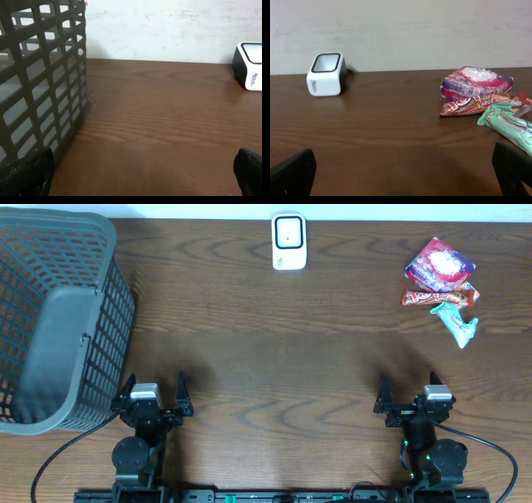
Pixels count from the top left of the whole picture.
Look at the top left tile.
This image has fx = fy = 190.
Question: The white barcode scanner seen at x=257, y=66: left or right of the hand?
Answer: right

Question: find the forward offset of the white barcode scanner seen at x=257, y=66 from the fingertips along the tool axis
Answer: about 13.7 inches

